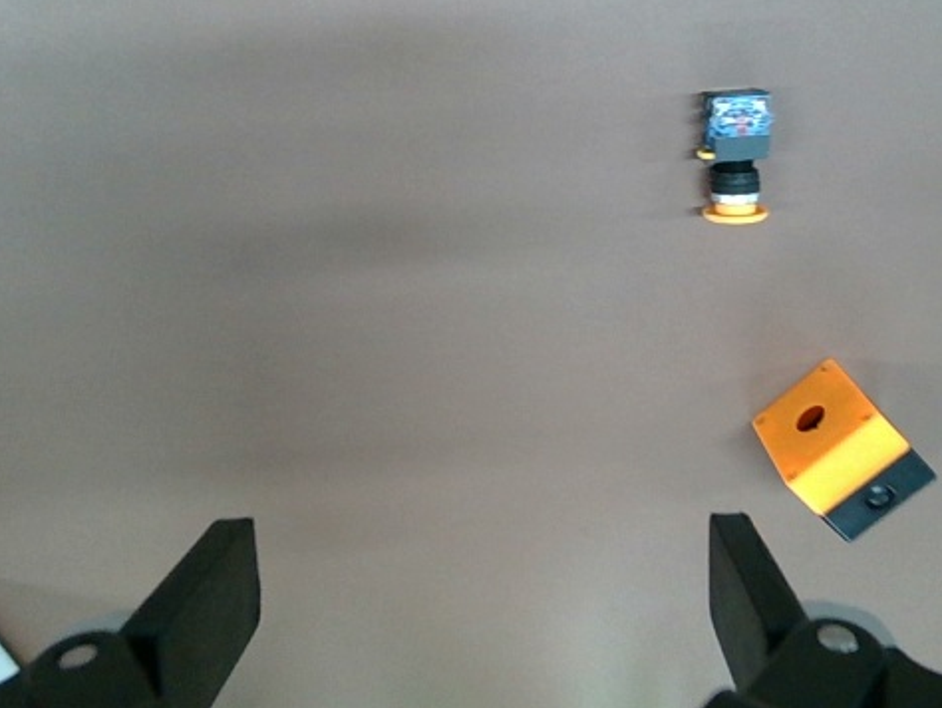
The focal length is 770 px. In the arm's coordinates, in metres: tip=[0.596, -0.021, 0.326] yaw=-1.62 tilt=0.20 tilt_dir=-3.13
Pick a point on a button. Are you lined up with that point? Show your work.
Button: at (738, 156)
Spot straight below the gripper: (504, 180)
Offset right in the image ≈ 0.137 m
Offset up in the image ≈ 0.018 m
Image right, in the arm's axes = (cos(yaw), sin(yaw)) = (cos(-1.62), sin(-1.62)) = (-0.049, -0.999)
Image up, in the arm's axes = (-sin(yaw), cos(yaw)) = (0.999, -0.049)
Move = offset right * image right + offset up * image up = 0.137 * (-0.049, -0.999) + 0.018 * (0.999, -0.049) = (0.011, -0.138) m
New position = tip + move = (0.596, -0.021) + (0.011, -0.138) = (0.607, -0.159) m
Distance to move = sqrt(0.011^2 + (-0.138)^2) = 0.138 m
Lined up (within 0.02 m)? 0.138 >= 0.02, so no
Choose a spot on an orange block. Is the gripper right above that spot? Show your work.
Orange block: at (829, 436)
Spot straight below the gripper: (504, 180)
Offset right in the image ≈ 0.198 m
Offset up in the image ≈ -0.151 m
Image right, in the arm's axes = (cos(yaw), sin(yaw)) = (cos(-1.62), sin(-1.62)) = (-0.049, -0.999)
Image up, in the arm's axes = (-sin(yaw), cos(yaw)) = (0.999, -0.049)
Move = offset right * image right + offset up * image up = 0.198 * (-0.049, -0.999) + (-0.151) * (0.999, -0.049) = (-0.161, -0.190) m
New position = tip + move = (0.596, -0.021) + (-0.161, -0.190) = (0.435, -0.211) m
Distance to move = sqrt((-0.161)^2 + (-0.190)^2) = 0.249 m
Lined up (within 0.02 m)? 0.249 >= 0.02, so no
